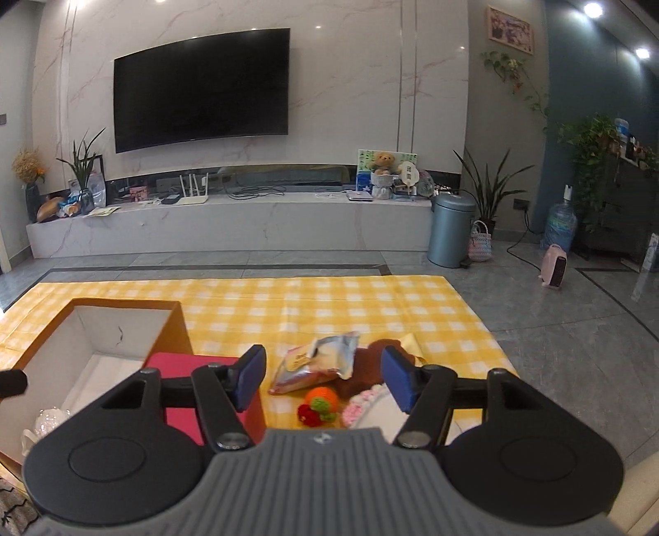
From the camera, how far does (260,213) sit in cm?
177.6

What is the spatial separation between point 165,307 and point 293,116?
1.70 meters

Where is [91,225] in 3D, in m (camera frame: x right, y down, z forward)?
(-1.661, -0.366, 1.710)

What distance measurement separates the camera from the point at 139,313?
15.69 inches

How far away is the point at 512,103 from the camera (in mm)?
1699

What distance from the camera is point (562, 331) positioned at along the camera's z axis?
1.15 m

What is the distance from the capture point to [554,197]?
202.6cm

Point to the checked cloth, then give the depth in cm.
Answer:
[330,305], 60.4 cm

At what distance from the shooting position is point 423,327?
0.54 metres

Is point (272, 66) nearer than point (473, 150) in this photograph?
Yes

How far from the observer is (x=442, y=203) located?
1.64m

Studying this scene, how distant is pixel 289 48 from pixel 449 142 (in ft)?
3.96

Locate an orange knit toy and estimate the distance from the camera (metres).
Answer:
[321,400], 0.346 metres

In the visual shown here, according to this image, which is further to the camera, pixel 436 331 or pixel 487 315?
pixel 487 315

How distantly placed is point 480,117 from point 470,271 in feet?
3.68

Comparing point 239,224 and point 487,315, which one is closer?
point 487,315

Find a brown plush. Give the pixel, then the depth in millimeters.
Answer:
(365, 371), 403 millimeters

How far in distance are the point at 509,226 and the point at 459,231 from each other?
903 mm

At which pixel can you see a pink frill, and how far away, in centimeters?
(363,402), 36.0 centimeters

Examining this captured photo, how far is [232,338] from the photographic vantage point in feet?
1.65

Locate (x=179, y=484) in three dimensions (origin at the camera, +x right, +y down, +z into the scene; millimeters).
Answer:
(-26, 37, 42)

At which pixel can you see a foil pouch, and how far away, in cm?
(317, 363), 38.7 cm
